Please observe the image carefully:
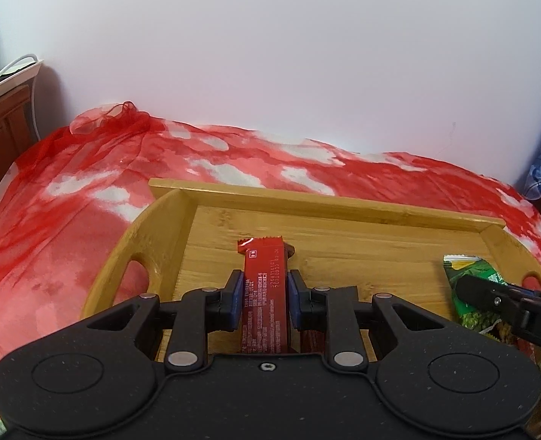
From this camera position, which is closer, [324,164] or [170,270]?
[170,270]

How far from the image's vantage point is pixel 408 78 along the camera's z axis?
0.345 m

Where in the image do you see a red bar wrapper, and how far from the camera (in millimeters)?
(264,295), 128 millimeters

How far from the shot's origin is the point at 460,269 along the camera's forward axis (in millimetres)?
176

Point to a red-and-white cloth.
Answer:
(79, 204)

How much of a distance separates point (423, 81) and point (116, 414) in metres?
0.473

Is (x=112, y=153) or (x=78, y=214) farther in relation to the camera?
(x=112, y=153)

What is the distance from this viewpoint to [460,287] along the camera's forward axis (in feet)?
0.531

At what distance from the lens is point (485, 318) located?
0.143 m

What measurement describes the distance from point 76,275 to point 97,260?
0.021m

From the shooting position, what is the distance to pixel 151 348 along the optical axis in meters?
0.077

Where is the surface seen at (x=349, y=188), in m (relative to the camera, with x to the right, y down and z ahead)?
(0.090, -0.035, 0.311)

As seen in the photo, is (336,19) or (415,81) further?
(415,81)

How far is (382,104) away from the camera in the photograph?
37.8 centimetres

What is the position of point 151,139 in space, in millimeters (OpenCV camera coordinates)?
(-160, -107, 344)

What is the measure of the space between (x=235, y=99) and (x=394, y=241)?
0.291 m

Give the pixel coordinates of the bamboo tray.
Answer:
(345, 212)

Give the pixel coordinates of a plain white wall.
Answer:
(269, 63)

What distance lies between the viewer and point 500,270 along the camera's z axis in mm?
213

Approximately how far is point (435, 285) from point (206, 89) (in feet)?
1.217

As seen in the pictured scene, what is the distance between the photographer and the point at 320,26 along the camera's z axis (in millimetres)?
305
